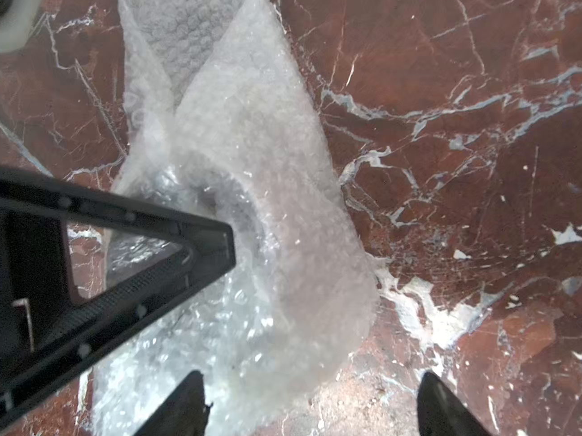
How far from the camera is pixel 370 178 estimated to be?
187 mm

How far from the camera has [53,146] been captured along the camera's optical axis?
313 millimetres

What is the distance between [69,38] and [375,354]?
0.392 m

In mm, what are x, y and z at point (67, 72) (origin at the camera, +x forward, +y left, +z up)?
(312, 221, 135)

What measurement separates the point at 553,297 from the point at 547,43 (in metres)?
0.126

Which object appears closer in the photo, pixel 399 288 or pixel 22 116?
pixel 399 288

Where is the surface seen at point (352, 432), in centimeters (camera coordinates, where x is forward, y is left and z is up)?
(18.0, -3.7, -11.9)

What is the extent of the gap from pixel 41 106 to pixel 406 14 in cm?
35.9

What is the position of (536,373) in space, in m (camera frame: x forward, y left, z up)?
(0.147, -0.125, -0.073)

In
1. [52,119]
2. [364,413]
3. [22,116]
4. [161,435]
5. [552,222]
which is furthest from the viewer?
[22,116]

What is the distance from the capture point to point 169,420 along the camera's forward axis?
0.251 ft

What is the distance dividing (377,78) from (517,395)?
18.3 cm

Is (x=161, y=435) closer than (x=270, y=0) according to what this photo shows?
Yes

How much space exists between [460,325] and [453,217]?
0.183 ft

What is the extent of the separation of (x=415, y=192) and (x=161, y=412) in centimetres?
15.6

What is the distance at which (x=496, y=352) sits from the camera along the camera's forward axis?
0.507 ft

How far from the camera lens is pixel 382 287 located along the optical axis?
0.180m

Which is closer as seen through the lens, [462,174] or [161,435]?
[161,435]

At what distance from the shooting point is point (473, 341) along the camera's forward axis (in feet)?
0.522

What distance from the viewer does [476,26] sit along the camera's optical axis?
0.168 meters

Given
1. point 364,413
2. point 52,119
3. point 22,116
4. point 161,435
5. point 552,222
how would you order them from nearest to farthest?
point 161,435 < point 552,222 < point 364,413 < point 52,119 < point 22,116

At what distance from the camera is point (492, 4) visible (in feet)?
0.542

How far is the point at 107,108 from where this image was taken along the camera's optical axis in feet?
0.940
